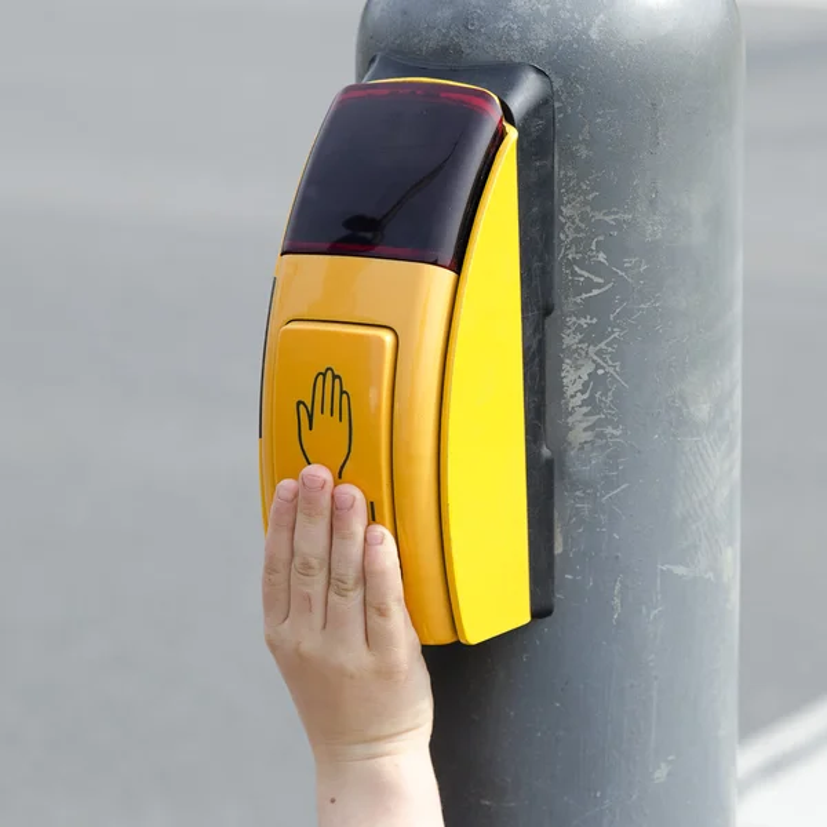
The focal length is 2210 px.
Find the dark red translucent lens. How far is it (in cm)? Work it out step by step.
Position in the image: (397, 172)
Endpoints: (287, 252), (496, 101)
Size in pixels = √((496 - 287)² + (252 - 101)²) = 258 px
Physical size ≈ 11.7 cm
Distance from the camera = focal length × physical size / size in pixels = 2210 × 11.7 / 258 = 100.2 cm
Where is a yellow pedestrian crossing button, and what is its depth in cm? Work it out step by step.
Position in the image: (337, 407)
Endpoints: (317, 324), (392, 531)
Size in pixels = √((392 - 317)² + (531 - 324)²) = 220 px
Physical size ≈ 10.0 cm
Distance from the camera = focal length × physical size / size in pixels = 2210 × 10.0 / 220 = 100.5 cm
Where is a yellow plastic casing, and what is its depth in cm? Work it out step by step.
Position in the image: (421, 408)
Endpoints: (392, 263), (466, 640)
Size in pixels = √((466 - 392)² + (640 - 263)²) = 384 px
Physical size ≈ 17.3 cm
Distance from the camera = focal length × physical size / size in pixels = 2210 × 17.3 / 384 = 99.6 cm
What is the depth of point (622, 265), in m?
1.03
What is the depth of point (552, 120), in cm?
100.9
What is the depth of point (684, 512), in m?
1.07
